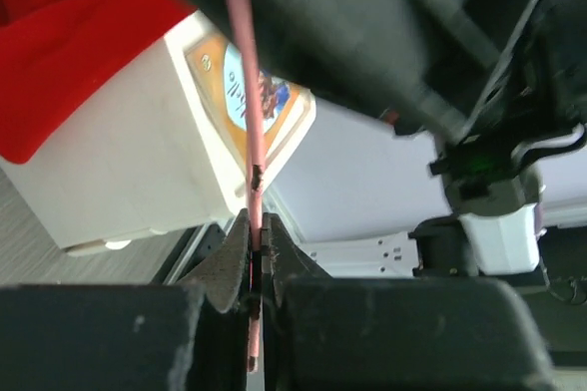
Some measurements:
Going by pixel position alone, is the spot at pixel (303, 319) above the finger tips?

no

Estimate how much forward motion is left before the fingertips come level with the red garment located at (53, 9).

20.7 centimetres

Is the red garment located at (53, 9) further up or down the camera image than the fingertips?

up

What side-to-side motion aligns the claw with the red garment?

left: 16.2 centimetres

